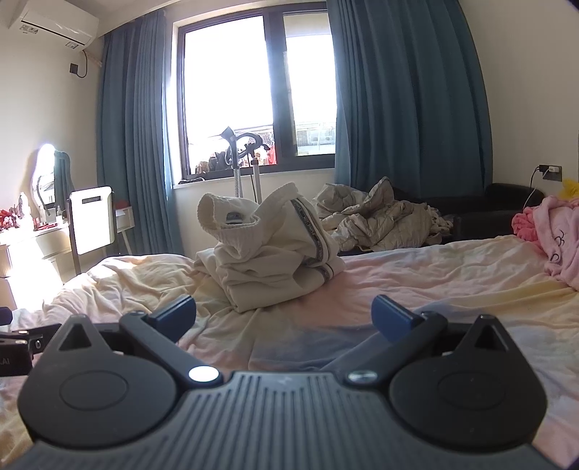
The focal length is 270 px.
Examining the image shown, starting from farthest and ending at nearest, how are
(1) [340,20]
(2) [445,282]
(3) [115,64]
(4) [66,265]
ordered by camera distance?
1. (3) [115,64]
2. (1) [340,20]
3. (4) [66,265]
4. (2) [445,282]

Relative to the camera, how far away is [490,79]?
1.286m

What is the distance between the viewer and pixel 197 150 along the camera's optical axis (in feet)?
6.643

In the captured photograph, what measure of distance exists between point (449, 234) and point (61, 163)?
2.497m

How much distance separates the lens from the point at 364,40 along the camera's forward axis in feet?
4.723

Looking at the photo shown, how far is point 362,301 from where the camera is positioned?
1.567 feet

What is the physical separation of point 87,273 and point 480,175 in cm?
230.7

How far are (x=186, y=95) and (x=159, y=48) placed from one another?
485 millimetres

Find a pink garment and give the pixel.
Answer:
[554,235]

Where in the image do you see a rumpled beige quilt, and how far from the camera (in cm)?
(380, 221), 125.1 cm

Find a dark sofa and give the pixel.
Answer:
(503,206)

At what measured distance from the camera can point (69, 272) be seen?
3.855 feet

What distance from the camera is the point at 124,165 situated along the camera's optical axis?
180.5 cm

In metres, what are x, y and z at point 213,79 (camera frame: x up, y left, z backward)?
(1.229, 0.559, -1.855)

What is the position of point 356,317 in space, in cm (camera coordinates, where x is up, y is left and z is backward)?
(-14.3, -12.4, -43.0)

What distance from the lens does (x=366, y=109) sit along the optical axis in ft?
5.120

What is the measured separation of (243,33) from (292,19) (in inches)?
16.13

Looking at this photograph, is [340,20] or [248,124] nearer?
[340,20]

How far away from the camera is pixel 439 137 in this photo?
1.557 metres

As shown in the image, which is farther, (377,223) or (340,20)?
(340,20)
